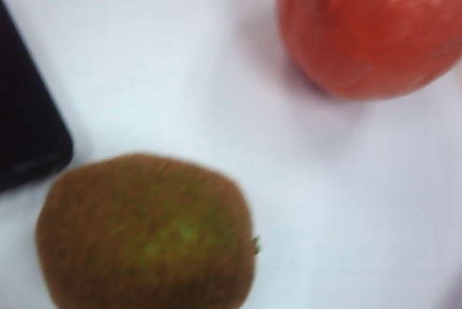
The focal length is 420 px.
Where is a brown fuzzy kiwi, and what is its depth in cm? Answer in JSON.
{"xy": [144, 243], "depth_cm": 11.5}
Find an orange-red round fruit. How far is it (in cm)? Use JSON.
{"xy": [364, 47], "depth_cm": 13.8}
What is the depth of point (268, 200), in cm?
18.5
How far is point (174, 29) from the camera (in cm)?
19.3
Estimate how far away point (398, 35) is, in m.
0.14
